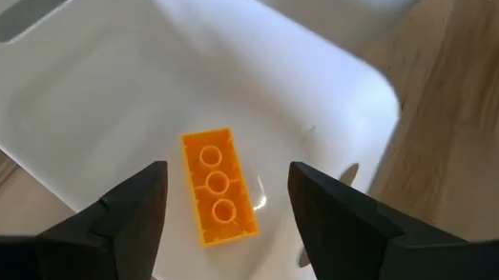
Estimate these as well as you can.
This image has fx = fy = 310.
Prompt: What vertical correction in the tool frame aligns the tool tip with the orange-yellow block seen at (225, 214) (centimetres)? Use a full sentence.
Response: The vertical component of the orange-yellow block's offset from the gripper axis, in the wrist image, is 4.9 cm down.

Prompt: Forward gap along the gripper's axis between gripper tips and the orange-yellow block (centimetres)? Use a full sentence.
Response: The along-axis distance from the fingertips to the orange-yellow block works out to 4.5 cm.

